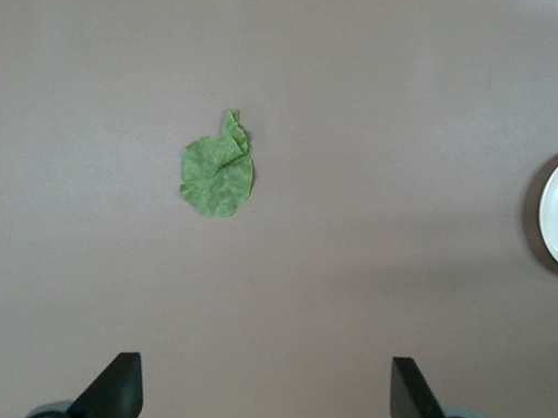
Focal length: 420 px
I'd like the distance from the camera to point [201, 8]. About 595 millimetres.
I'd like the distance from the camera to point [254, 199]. About 608 millimetres.
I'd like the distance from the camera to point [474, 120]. About 597 millimetres.
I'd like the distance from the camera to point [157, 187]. About 609 millimetres.
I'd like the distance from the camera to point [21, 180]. About 611 millimetres.
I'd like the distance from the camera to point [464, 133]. About 598 millimetres.
